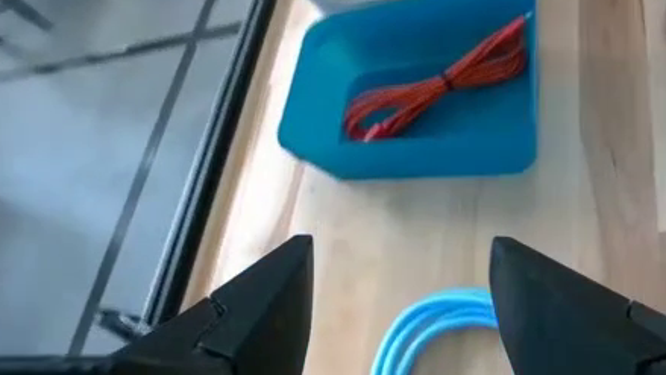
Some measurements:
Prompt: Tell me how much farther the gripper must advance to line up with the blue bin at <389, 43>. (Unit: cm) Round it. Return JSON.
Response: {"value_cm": 35}

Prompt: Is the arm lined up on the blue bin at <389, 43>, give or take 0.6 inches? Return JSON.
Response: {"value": false}

